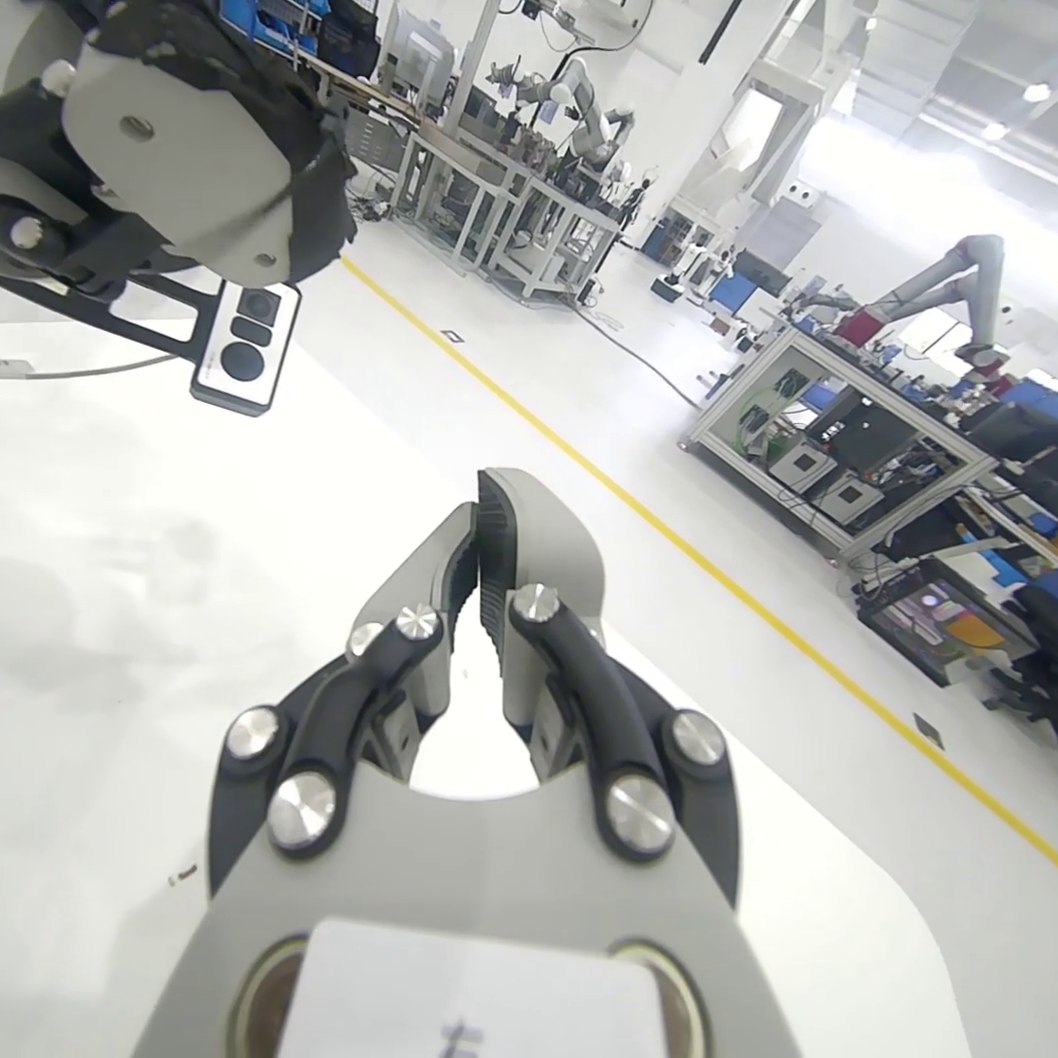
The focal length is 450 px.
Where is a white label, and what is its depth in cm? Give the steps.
Position in the image: (375, 990)
Endpoints: (297, 988), (656, 988)
Size in the image = 656 − 297 = 359 px
Actual size ≈ 3.6 cm
Depth = focal length × actual size / size in the image = 450 × 3.6 / 359 = 4.5 cm
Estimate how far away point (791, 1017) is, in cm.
30.4
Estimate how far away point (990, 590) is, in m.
2.29
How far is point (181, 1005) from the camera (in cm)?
4.4
